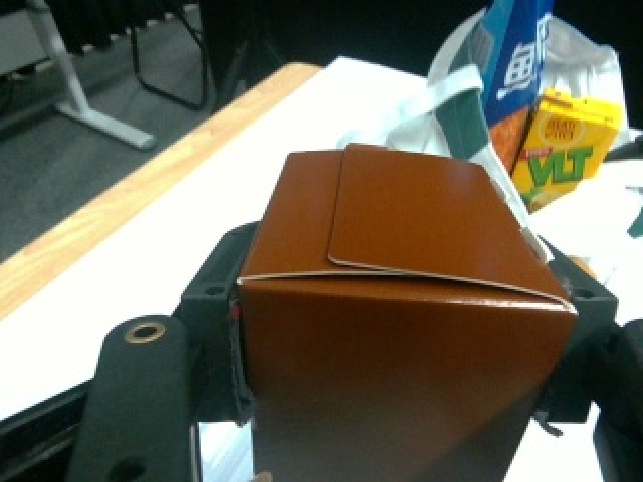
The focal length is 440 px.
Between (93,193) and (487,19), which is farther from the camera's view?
(93,193)

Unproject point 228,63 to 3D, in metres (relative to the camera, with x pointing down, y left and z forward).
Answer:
(-0.628, 0.328, 1.551)

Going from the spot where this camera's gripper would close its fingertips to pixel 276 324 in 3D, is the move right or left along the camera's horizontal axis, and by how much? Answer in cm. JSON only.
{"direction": "left", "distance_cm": 2.1}

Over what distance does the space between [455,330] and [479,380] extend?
1.3 centimetres

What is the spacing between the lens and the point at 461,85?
0.980 feet

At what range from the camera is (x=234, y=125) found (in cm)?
56.3

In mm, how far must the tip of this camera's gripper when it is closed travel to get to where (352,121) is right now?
454

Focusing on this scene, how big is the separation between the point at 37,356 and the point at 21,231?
117.8 cm

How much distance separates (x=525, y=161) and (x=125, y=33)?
2404 millimetres

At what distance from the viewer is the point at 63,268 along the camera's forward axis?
39.7 centimetres

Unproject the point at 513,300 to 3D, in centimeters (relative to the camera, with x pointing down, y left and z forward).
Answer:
(0.9, -3.0, 6.7)

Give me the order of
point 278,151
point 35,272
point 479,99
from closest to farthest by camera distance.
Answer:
point 479,99 → point 35,272 → point 278,151

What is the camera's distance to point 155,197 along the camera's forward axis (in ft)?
1.52

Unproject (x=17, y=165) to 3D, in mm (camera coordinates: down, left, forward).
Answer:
(-255, 1027, 1503)

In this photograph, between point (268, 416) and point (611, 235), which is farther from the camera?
point (611, 235)

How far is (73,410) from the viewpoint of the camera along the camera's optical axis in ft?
0.22

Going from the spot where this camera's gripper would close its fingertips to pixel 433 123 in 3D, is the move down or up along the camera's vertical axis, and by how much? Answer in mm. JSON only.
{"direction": "up", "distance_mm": 97}

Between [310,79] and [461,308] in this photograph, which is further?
[310,79]

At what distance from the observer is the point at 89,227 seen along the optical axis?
43.4 cm

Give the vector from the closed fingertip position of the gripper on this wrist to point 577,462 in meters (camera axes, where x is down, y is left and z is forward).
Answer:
(0.135, -0.144, 0.150)

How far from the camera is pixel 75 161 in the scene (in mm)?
1517

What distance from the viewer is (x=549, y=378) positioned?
7.4 centimetres

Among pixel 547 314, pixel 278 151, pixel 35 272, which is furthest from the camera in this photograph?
pixel 278 151

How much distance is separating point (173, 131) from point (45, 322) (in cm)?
144.7

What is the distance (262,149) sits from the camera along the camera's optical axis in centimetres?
49.7

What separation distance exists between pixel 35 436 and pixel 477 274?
7.1 cm

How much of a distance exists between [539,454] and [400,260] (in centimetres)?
26.3
